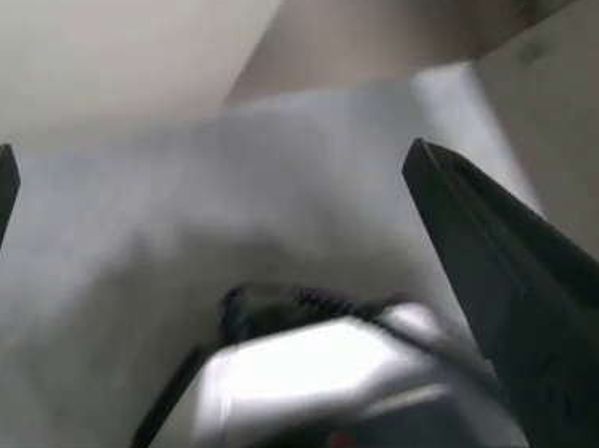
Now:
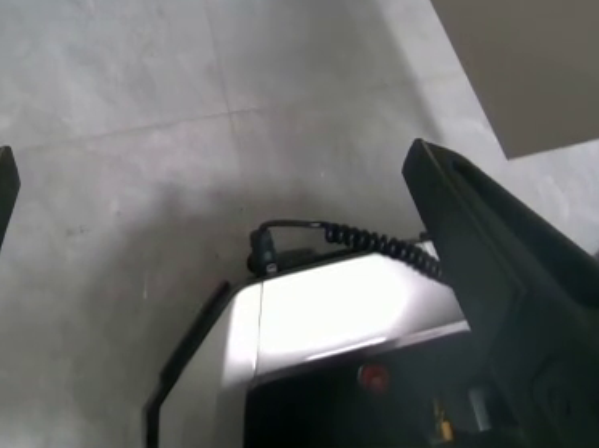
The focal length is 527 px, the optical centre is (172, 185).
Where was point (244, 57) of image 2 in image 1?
[323, 207]
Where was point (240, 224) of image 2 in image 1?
hidden
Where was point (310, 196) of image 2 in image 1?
hidden
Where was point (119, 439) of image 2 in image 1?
out of view
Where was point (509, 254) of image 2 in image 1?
on the gripper
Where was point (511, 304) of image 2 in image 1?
on the gripper
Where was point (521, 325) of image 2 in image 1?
on the gripper
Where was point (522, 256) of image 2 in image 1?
on the gripper
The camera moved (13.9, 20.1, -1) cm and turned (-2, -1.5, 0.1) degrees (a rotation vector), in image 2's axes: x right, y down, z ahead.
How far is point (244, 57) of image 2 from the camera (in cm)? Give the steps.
Same point in image 1: (323, 207)
Lens distortion: small
With the camera's turn undone = (323, 207) rotated by (2, 1.5, -0.1) degrees = (338, 188)
Disparity in y = 188 - 57 = 131 px
Pixels from centre = 188 - 185 = 3 px
Depth = (focal length * move down - pixels from centre * move ahead) / disparity = (527 * 20.1 - 3 * (-1)) / 131 = (10592.7 - (-3)) / 131 = 10595.7 / 131 = 80.9 cm
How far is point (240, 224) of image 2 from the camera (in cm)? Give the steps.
Same point in image 1: hidden, so can't triangulate
Depth by eye ≈ 77.1 cm
